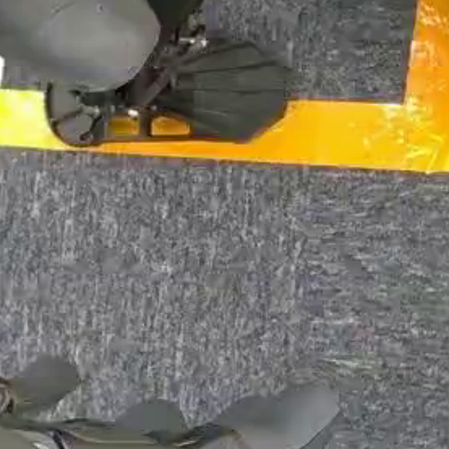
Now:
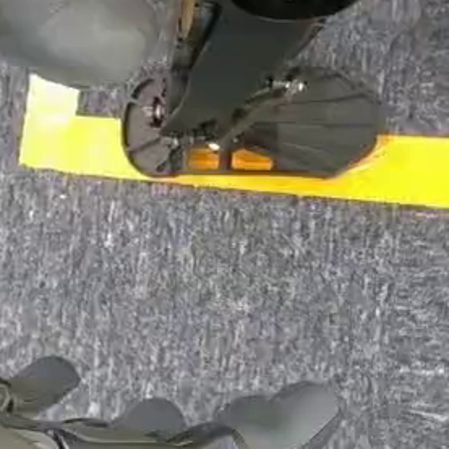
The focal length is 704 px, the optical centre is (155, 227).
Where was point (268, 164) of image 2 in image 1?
[185, 130]
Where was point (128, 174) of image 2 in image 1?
[53, 144]
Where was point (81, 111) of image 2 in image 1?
[5, 84]
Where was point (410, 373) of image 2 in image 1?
[324, 324]
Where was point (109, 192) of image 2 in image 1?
[34, 163]
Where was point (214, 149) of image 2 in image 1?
[134, 117]
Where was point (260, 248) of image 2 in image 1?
[180, 212]
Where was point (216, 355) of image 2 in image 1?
[141, 317]
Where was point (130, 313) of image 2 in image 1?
[58, 280]
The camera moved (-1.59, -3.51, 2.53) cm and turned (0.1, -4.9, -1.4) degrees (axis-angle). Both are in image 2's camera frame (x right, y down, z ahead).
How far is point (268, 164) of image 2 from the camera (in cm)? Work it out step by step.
In image 1: (185, 130)
Lens distortion: small
With the camera's turn undone = (185, 130) rotated by (-0.1, 4.9, 1.4) degrees = (248, 132)
Disparity in y = 132 − 164 = -32 px
Pixels from centre = 132 − 227 = -95 px
Depth = (focal length × move down − pixels from centre × move ahead) / disparity = (704 × (-3.51) − (-95) × 2.53) / (-32) = (-2471.04 − (-240.35)) / (-32) = -2230.69 / (-32) = 69.7 cm
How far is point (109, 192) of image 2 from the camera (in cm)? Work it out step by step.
In image 1: (34, 163)
Lens distortion: small
With the camera's turn undone = (34, 163) rotated by (-0.1, 4.9, 1.4) degrees = (97, 163)
Disparity in y = 163 − 192 = -29 px
Pixels from centre = 163 − 227 = -64 px
Depth = (focal length × move down − pixels from centre × move ahead) / disparity = (704 × (-3.51) − (-64) × 2.53) / (-29) = (-2471.04 − (-161.92)) / (-29) = -2309.12 / (-29) = 79.6 cm
